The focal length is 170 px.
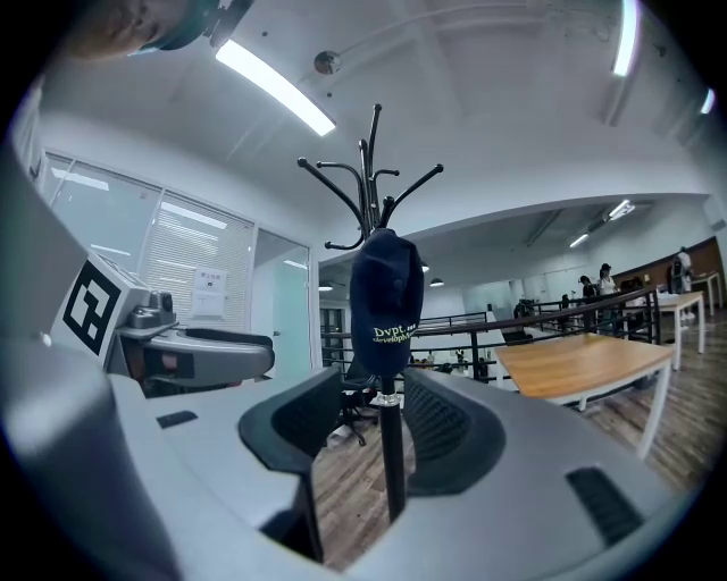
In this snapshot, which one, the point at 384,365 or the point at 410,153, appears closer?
the point at 384,365

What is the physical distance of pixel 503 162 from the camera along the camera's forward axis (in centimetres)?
144.1

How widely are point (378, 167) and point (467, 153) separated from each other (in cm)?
121.8

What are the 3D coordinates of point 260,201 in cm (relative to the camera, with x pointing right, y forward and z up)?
(-140.5, 193.6, 115.6)

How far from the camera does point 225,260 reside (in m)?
1.51

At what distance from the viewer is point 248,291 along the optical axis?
169.7cm

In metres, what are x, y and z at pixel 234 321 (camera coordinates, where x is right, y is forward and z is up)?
(-1.372, 1.519, -0.354)

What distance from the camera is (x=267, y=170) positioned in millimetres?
1963

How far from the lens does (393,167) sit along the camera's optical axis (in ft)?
6.87

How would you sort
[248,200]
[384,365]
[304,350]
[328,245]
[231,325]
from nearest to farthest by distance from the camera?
[384,365] < [328,245] < [231,325] < [248,200] < [304,350]

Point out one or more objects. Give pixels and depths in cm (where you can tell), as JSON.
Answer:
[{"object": "cap", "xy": [387, 297], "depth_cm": 29.2}, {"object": "pole", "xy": [392, 460]}]

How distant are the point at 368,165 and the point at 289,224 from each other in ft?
7.57

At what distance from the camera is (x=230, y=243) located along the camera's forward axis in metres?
1.57

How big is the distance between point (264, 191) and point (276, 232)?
0.62 m

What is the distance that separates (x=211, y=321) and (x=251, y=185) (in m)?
1.75

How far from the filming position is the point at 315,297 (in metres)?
2.60

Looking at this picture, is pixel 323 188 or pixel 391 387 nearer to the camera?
pixel 391 387

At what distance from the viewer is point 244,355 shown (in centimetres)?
11.2
